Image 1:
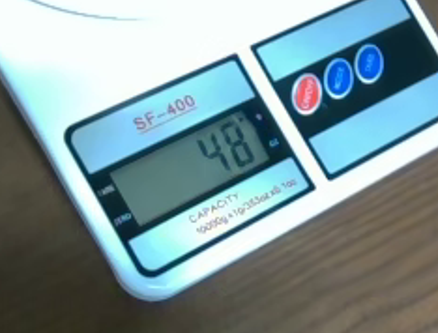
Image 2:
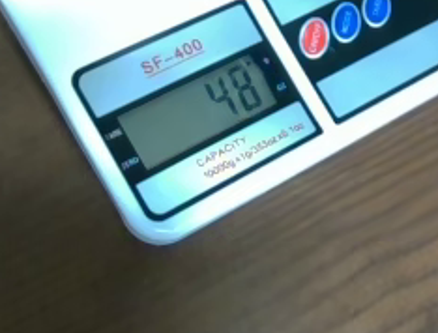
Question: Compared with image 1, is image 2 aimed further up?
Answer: No

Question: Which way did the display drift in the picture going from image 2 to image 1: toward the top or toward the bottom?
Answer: Toward the bottom

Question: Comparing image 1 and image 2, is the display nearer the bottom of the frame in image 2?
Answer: No

